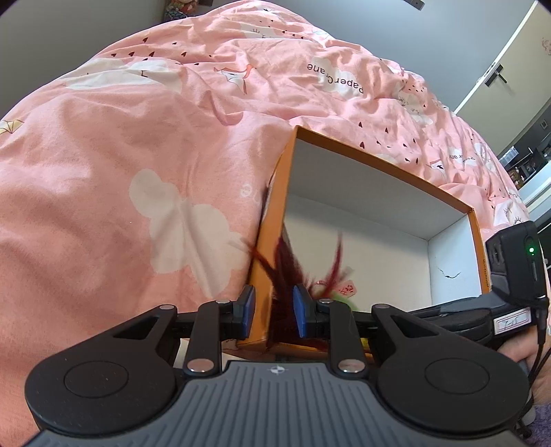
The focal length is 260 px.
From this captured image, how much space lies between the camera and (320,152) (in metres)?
0.285

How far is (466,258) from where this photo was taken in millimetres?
303

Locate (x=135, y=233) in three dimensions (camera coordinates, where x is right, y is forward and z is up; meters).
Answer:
(-0.121, 0.197, -0.003)

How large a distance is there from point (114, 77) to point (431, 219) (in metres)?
0.527

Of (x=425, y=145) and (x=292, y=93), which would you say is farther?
(x=425, y=145)

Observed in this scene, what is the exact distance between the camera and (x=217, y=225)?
0.275 meters

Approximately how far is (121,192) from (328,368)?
22.4cm

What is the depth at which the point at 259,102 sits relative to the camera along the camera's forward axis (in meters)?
0.417

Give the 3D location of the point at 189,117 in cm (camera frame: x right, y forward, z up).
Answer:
(-11.9, 31.7, 15.6)

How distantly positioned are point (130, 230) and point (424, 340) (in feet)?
0.699

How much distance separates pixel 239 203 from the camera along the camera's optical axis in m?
0.295

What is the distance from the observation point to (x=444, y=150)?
663 mm

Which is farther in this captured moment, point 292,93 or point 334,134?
point 292,93

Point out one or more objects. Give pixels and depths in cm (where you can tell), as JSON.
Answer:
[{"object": "pink bedcover", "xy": [137, 154], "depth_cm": 24.0}, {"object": "orange box", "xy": [378, 161], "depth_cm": 28.3}, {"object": "feathers", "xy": [285, 261]}]

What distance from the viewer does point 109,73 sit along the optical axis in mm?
267

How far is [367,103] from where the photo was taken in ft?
1.919

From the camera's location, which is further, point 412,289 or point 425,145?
point 425,145

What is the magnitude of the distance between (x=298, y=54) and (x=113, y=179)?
22.47 inches
